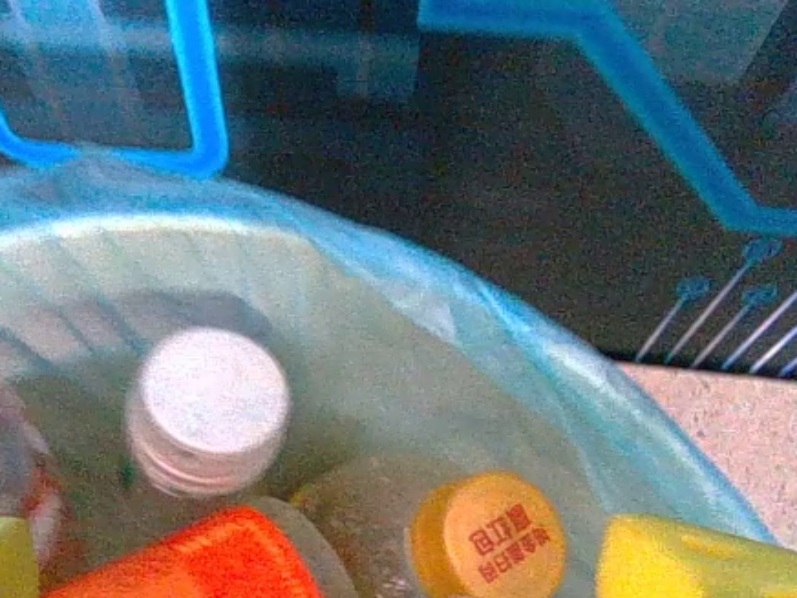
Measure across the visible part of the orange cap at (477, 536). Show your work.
True size: about 3.3 cm
Endpoints: (413, 526), (566, 551)
Size in pixels = sqrt((566 - 413)^2 + (551 - 526)^2) = 155 px
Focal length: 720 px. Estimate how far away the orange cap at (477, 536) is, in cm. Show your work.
Depth = focal length * true size / size in pixels = 720 * 3.3 / 155 = 15.3 cm
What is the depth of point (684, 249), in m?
0.38
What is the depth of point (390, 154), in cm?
34.8
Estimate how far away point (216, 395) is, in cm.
17.7
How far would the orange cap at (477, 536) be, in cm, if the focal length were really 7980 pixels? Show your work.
Depth = focal length * true size / size in pixels = 7980 * 3.3 / 155 = 169.9 cm
